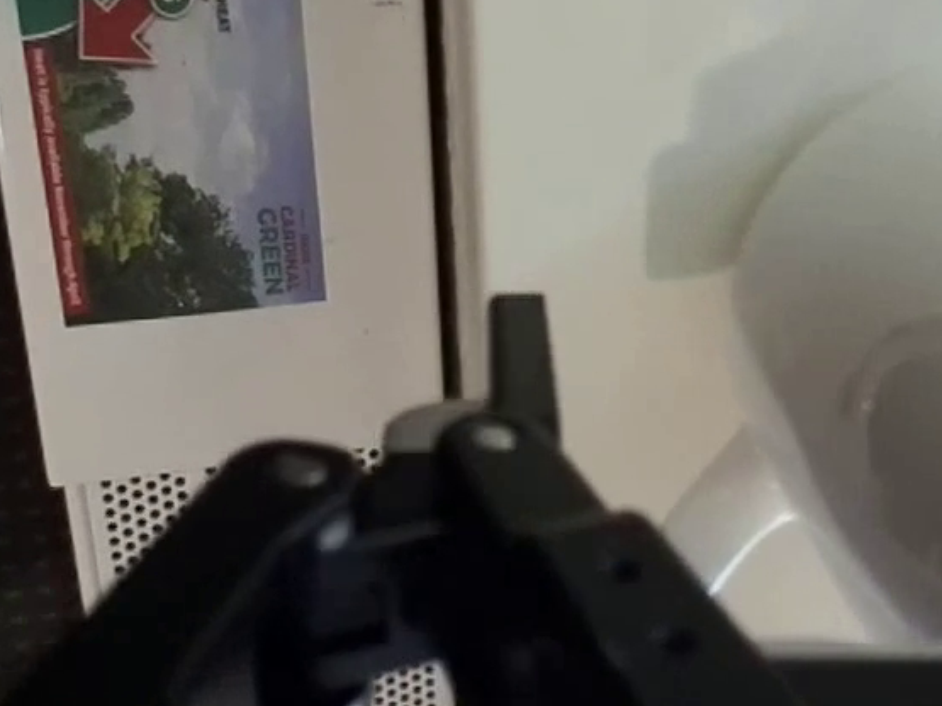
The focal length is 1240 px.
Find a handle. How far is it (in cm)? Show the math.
Location: (737, 499)
Edges: (696, 479), (761, 542)
Apparent size = sqrt((761 - 696)**2 + (542 - 479)**2) = 91 px
True size ~ 1.5 cm
Distance from the camera = focal length * true size / apparent size = 1240 * 1.5 / 91 = 20.4 cm
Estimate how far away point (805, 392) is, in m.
0.17
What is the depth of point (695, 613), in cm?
9.1
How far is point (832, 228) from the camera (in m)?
0.18
